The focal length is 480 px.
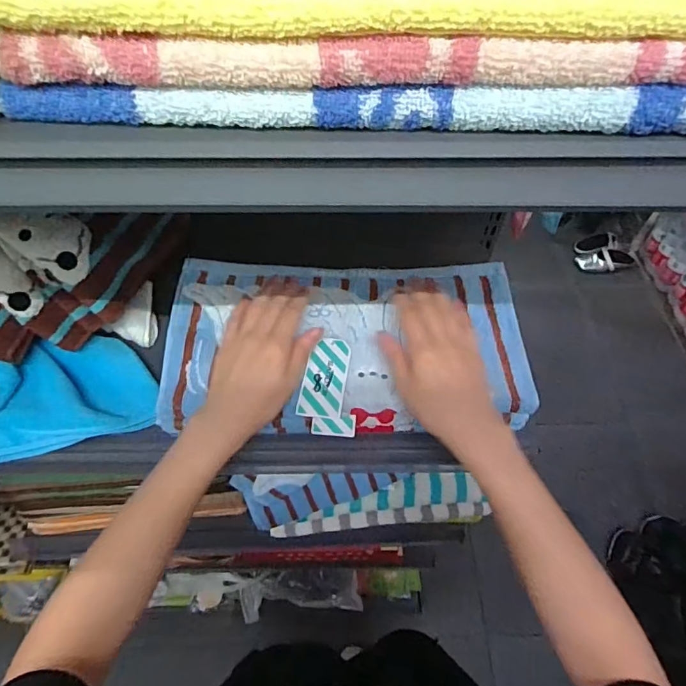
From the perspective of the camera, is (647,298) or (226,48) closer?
(226,48)

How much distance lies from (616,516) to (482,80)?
1623 mm

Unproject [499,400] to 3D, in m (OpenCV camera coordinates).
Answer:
(0.144, 0.053, 0.440)

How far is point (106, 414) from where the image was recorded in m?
0.466

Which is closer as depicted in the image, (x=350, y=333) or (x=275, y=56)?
(x=275, y=56)

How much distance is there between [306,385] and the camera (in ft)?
1.416

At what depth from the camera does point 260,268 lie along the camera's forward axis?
1.722ft

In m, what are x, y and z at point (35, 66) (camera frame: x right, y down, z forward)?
(-0.121, -0.109, 0.190)

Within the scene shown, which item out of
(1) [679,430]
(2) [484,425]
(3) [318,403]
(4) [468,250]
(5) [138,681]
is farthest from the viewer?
(1) [679,430]

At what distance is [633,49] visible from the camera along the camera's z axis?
7.38 inches

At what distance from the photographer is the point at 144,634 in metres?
1.061

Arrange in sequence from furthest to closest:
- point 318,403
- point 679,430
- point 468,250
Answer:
point 679,430 → point 468,250 → point 318,403

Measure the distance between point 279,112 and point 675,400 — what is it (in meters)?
1.905

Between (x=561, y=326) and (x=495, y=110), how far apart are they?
6.296 feet

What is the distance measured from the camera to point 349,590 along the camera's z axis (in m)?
1.059

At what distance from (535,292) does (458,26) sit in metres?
2.032

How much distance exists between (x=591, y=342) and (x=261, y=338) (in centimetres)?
175.8

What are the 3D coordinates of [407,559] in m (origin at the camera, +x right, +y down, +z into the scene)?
(0.122, 0.410, 0.911)

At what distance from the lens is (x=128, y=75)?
19.2 cm

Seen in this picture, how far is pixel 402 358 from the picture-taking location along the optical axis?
40.4 cm

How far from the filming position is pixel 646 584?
1.228 meters

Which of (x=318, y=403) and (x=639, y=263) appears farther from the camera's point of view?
(x=639, y=263)

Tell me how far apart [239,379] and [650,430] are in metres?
1.663
